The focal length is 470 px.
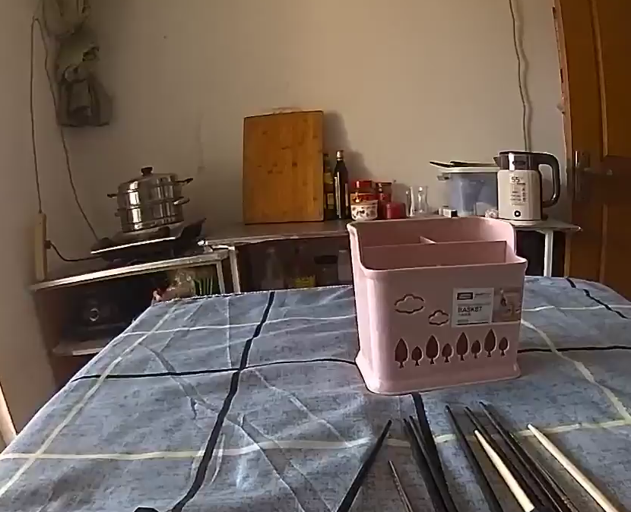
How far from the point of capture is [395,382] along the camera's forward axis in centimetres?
38.9

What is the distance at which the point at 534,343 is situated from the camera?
46.1 cm

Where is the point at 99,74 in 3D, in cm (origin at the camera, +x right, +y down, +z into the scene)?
(-92.1, -84.4, 178.2)

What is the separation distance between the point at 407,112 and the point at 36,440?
171.5cm

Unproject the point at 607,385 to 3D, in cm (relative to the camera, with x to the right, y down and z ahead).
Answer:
(26.4, 10.2, 35.1)

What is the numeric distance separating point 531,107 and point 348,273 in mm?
1038

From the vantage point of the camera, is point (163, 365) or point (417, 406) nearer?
point (417, 406)

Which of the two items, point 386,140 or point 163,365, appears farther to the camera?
point 386,140

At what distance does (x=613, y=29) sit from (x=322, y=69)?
3.655 feet

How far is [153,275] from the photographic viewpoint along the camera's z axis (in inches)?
61.73

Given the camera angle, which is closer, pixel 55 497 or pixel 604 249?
pixel 55 497

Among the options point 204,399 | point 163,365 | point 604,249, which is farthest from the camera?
point 604,249

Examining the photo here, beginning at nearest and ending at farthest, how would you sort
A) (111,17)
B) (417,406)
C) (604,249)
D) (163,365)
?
(417,406) → (163,365) → (604,249) → (111,17)

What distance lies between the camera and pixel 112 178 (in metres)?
1.851

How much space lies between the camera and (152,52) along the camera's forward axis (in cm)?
177.5

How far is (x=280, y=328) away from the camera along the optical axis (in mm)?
574

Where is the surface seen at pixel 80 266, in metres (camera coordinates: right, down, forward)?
(-0.835, -0.007, 1.535)

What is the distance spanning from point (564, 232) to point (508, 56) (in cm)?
84.1

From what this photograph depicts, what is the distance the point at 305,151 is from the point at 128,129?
756mm

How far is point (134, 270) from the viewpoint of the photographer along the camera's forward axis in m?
1.399

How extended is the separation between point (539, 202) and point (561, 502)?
4.322 feet

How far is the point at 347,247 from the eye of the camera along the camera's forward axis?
1765 millimetres

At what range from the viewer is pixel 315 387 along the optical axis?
0.407 m
